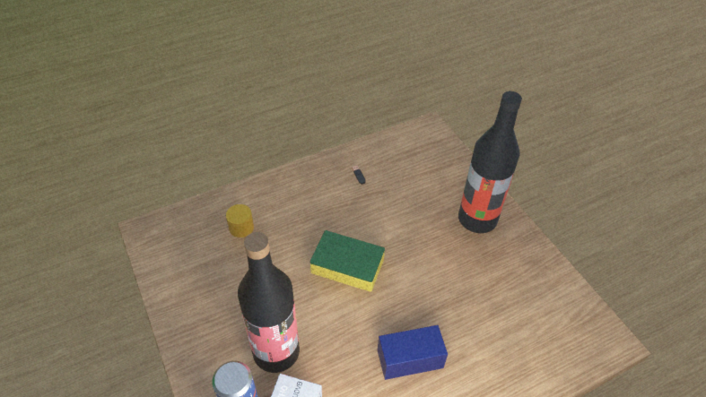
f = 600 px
1. Estimate the camera's range to the bottle seen at [268, 308].
31.5 inches.
2. farther from camera: the sponge seen at [347, 260] or point [339, 148]?
Point [339, 148].
3. Estimate the distance from the camera to the box seen at [412, 351].
36.1 inches.
4. In this picture, how far from the camera is the can seen at [236, 391]?
31.1 inches.
5. Please identify which of point [53, 212] and point [512, 232] is nearest the camera.
Point [512, 232].
6. Which object has the greater depth, point [100, 285] or point [551, 263]?
Point [100, 285].
7. Tell me if point [21, 235] is nearer to the camera than 50 inches.
No.
